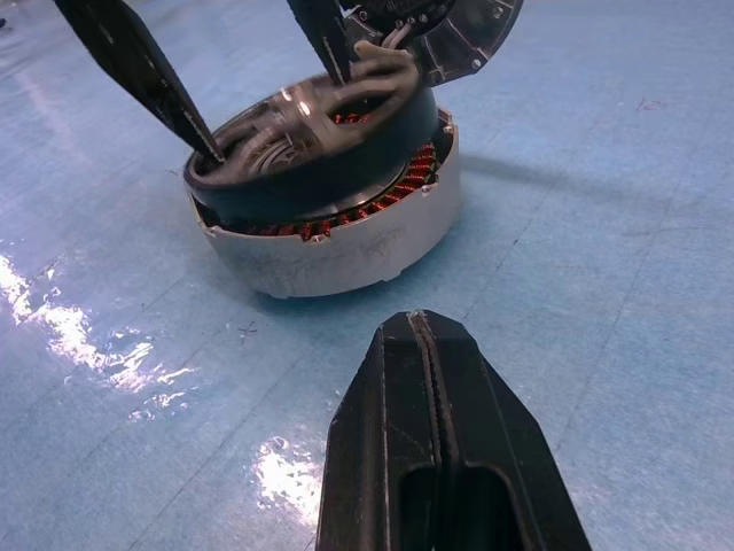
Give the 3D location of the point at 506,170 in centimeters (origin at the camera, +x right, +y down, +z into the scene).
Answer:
(6.0, -4.4, 18.8)

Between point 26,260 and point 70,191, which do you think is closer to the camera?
point 26,260

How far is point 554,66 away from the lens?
0.246 m

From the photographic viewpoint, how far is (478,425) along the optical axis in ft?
0.211

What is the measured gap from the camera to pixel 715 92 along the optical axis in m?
0.203

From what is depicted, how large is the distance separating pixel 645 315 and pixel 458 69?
0.355 feet

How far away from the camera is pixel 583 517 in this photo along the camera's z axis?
99 millimetres

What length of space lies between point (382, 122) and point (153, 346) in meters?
0.108

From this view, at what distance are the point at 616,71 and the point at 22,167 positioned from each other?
1.170 feet

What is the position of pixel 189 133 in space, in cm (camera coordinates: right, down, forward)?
(-5.1, -4.2, 13.3)

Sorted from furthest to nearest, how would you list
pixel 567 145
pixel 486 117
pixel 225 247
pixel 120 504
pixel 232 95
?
1. pixel 232 95
2. pixel 486 117
3. pixel 567 145
4. pixel 225 247
5. pixel 120 504

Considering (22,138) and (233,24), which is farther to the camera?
(233,24)

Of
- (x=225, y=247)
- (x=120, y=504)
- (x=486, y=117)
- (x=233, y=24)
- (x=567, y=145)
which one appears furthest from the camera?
(x=233, y=24)

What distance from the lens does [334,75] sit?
0.543 feet

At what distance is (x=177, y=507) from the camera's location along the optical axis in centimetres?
11.6

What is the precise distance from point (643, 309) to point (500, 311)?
0.040m

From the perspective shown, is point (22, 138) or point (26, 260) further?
point (22, 138)

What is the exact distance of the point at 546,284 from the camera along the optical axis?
0.473ft

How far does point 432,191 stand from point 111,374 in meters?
0.123

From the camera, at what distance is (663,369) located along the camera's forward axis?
0.387ft

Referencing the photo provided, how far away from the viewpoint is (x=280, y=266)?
140 millimetres

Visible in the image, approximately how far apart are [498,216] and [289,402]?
0.101 metres

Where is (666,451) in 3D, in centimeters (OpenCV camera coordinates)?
(7.1, 4.1, 10.5)
